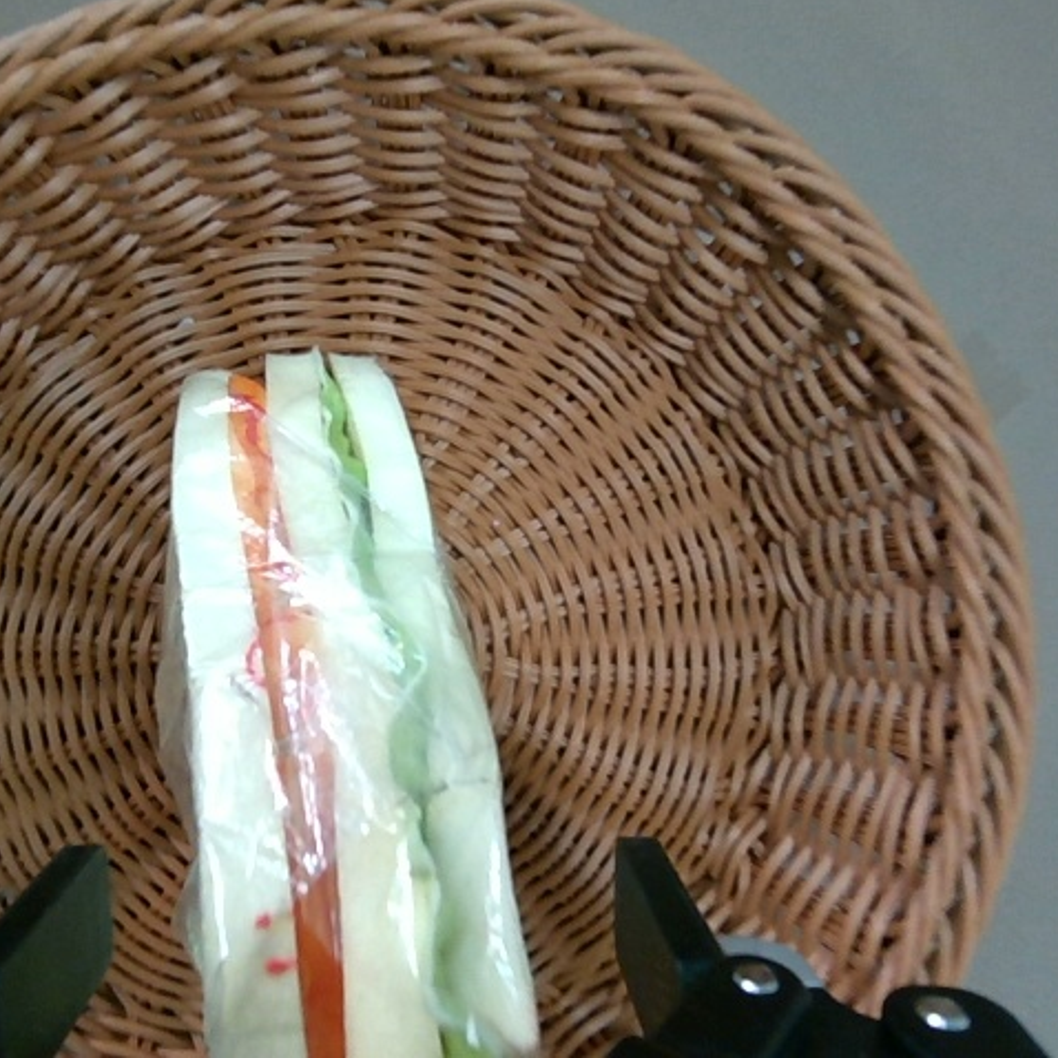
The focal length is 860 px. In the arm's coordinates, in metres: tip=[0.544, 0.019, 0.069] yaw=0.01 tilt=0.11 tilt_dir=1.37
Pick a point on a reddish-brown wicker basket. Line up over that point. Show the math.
Reddish-brown wicker basket: pixel (747, 505)
Going straight down, the gripper lands at: (357, 814)
Offset right in the picture: about 0.099 m
Offset up in the picture: about 0.057 m
Picture right, in the arm's axes = (cos(yaw), sin(yaw)) = (cos(0.01), sin(0.01)) = (1.000, 0.010)
Picture up, in the arm's axes = (-sin(yaw), cos(yaw)) = (-0.010, 1.000)
Move = offset right * picture right + offset up * picture up = 0.099 * (1.000, 0.010) + 0.057 * (-0.010, 1.000) = (0.098, 0.058) m
Target = tip + move = (0.544, 0.019) + (0.098, 0.058) = (0.642, 0.077) m
Distance to move = sqrt(0.098^2 + 0.058^2) = 0.114 m
Lined up before the move (within 0.02 m)? 0.114 >= 0.02, so no
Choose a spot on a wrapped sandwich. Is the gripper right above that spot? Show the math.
Wrapped sandwich: pixel (337, 751)
Going straight down, the gripper lands at: (357, 814)
Offset right in the picture: about -0.002 m
Offset up in the picture: about 0.022 m
Picture right, in the arm's axes = (cos(yaw), sin(yaw)) = (cos(0.01), sin(0.01)) = (1.000, 0.010)
Picture up, in the arm's axes = (-sin(yaw), cos(yaw)) = (-0.010, 1.000)
Move = offset right * picture right + offset up * picture up = -0.002 * (1.000, 0.010) + 0.022 * (-0.010, 1.000) = (-0.002, 0.022) m
Target = tip + move = (0.544, 0.019) + (-0.002, 0.022) = (0.542, 0.041) m
Distance to move = sqrt((-0.002)^2 + 0.022^2) = 0.022 m
Lined up (within 0.02 m)? 0.022 >= 0.02, so no
